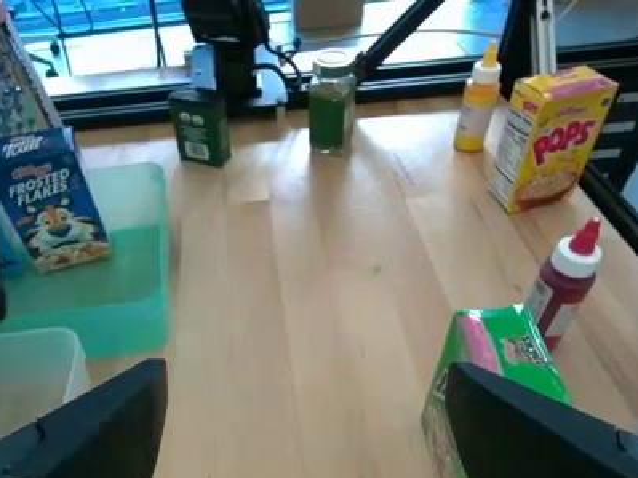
Where would the lid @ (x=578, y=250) land, top or bottom, once the image is given a quarter-turn counterclockwise?
[A] bottom
[B] top
Answer: [B]
Which direction, left or right, is a sideways-moving arm going if it passes over the lid before the jar?
[A] left
[B] right
Answer: [A]
If you read the image row by row starting at the top edge, which of the lid or the jar comes up first?
[A] the lid
[B] the jar
Answer: [B]
Moving at the same steady speed straight from the camera, which could the gripper reach last, the lid or the jar?
[A] the jar
[B] the lid
Answer: [A]
Would it be accurate to say the jar is farther from the camera than the lid?
[A] no
[B] yes
Answer: [B]
